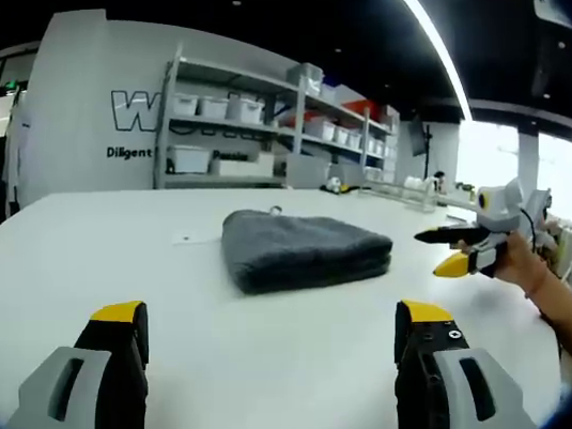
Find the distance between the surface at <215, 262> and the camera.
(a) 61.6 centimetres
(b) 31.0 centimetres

b

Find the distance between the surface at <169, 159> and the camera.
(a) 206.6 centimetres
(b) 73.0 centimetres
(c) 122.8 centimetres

a

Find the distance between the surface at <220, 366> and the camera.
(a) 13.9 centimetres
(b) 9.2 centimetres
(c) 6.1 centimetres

a

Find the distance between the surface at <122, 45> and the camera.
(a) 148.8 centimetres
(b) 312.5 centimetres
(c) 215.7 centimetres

a

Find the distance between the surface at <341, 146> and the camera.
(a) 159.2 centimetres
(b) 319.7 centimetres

b

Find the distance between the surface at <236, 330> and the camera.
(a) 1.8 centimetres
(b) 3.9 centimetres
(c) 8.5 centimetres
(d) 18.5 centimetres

d

